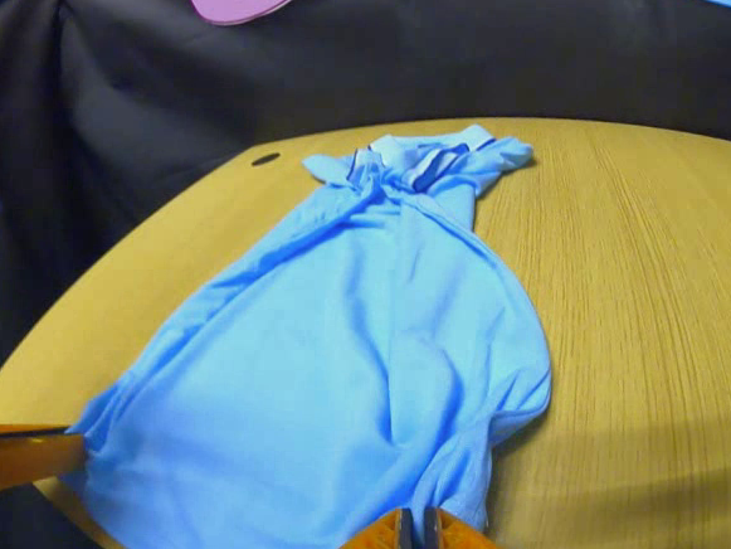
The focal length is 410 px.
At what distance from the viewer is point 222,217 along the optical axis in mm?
471

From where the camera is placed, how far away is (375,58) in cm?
61.1

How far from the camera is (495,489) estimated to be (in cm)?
13.8

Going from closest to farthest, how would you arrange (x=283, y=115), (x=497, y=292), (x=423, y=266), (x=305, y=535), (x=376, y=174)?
1. (x=305, y=535)
2. (x=497, y=292)
3. (x=423, y=266)
4. (x=376, y=174)
5. (x=283, y=115)

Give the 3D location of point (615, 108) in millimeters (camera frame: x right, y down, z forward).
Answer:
(391, -340, 526)

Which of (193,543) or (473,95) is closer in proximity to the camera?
(193,543)

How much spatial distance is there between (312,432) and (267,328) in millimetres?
99

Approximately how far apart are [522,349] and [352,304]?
112 mm

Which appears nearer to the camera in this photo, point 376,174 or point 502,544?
point 502,544

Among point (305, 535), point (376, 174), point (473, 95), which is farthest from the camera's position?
point (473, 95)

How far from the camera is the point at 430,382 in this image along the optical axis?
7.30 inches

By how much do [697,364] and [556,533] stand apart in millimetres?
130

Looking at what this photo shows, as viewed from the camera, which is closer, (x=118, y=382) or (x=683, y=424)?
(x=683, y=424)

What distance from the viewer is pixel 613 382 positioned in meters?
0.165

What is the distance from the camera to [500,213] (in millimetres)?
326

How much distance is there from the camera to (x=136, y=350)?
0.297m

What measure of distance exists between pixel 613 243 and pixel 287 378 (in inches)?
9.87

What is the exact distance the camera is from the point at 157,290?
0.366m

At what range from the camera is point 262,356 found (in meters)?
0.240

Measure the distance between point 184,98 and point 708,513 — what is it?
94.3 centimetres

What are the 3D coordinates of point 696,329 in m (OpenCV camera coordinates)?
(0.192, 0.026, 0.176)

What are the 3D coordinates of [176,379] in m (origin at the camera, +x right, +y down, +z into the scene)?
(-0.129, 0.073, 0.242)

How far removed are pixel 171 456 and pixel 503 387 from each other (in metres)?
0.188
